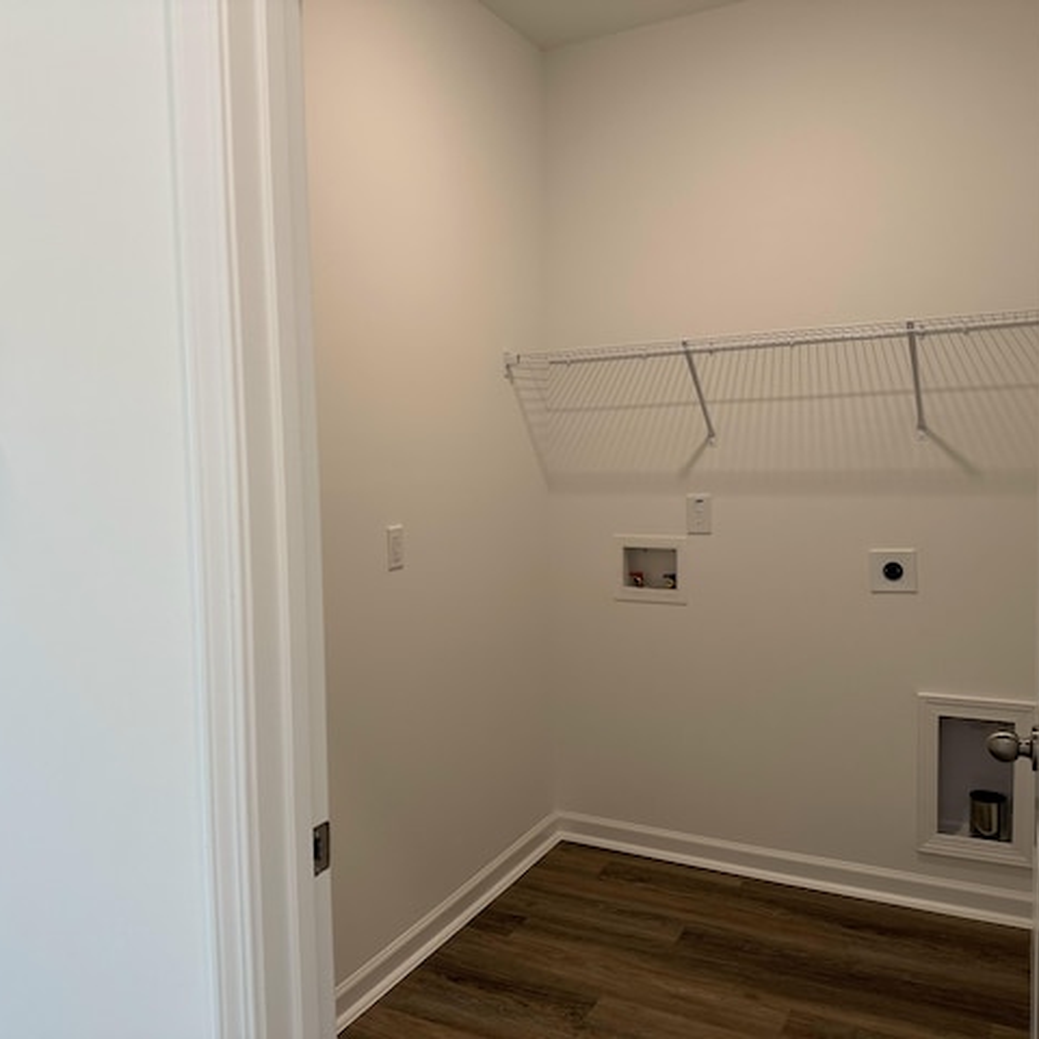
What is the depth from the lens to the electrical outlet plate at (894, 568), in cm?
280.1
